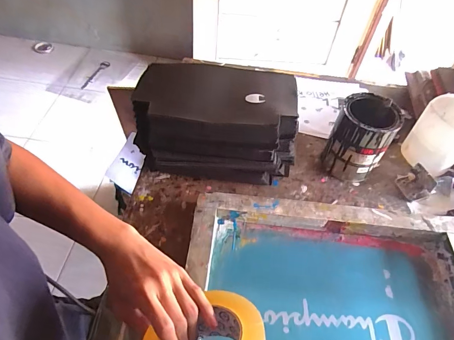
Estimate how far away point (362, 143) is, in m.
0.619
